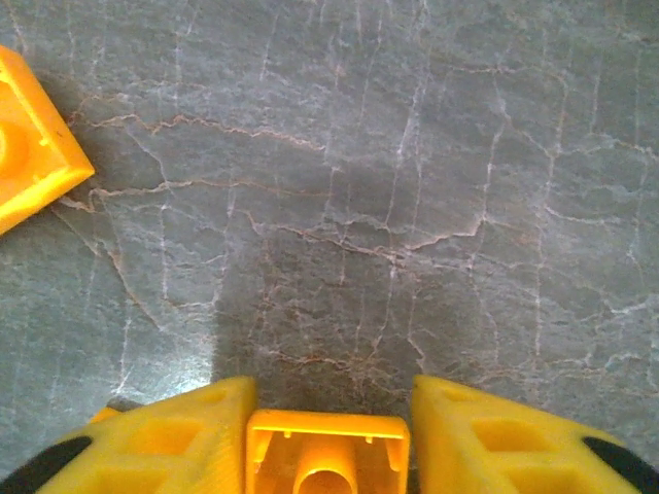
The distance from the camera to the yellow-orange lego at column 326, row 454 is 8.0 cm.
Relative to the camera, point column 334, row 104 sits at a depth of 9.6 cm.
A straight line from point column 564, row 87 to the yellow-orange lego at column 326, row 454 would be 9.8 cm long.
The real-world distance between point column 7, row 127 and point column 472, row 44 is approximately 10.5 cm.
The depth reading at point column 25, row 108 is 8.4 cm.
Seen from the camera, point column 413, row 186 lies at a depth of 9.6 cm.
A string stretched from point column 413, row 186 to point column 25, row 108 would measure 8.6 cm.
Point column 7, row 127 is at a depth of 8.5 cm.
